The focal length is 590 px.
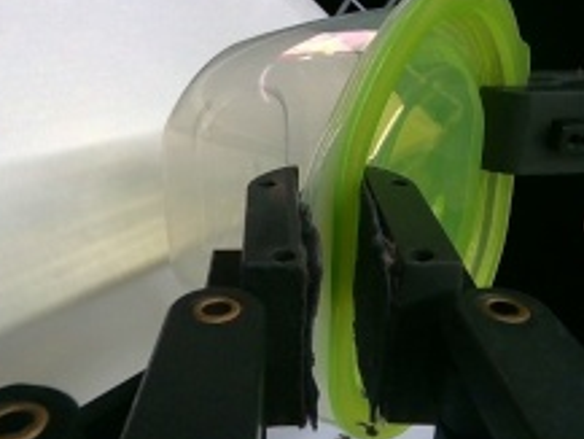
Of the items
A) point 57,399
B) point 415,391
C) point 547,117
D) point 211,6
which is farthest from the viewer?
point 211,6

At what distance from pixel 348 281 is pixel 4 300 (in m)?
0.110

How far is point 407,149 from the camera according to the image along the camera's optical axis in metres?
0.162

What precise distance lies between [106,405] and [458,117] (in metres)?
0.131

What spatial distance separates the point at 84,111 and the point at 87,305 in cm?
8.2

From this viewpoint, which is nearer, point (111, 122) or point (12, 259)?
point (12, 259)

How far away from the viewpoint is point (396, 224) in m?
0.086

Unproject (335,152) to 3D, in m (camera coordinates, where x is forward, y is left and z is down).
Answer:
(0.103, -0.007, -0.012)

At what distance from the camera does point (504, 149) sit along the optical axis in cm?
16.9

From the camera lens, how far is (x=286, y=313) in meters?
0.079

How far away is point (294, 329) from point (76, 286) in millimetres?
119

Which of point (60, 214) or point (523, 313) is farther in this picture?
point (60, 214)

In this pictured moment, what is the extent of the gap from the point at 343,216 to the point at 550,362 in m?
0.045

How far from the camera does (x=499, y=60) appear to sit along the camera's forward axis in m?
0.166

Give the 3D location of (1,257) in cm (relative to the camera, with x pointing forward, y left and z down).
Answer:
(16.9, 8.5, 1.1)

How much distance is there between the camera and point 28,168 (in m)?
0.191

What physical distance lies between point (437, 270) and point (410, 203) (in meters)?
0.019

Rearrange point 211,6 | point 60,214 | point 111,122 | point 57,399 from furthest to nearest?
point 211,6
point 111,122
point 60,214
point 57,399

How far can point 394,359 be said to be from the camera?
0.268 feet

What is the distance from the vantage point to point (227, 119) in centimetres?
17.0

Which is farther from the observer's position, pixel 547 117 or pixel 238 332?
pixel 547 117

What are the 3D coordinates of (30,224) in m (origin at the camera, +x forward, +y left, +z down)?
(0.179, 0.081, 0.002)

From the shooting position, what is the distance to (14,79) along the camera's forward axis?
212mm
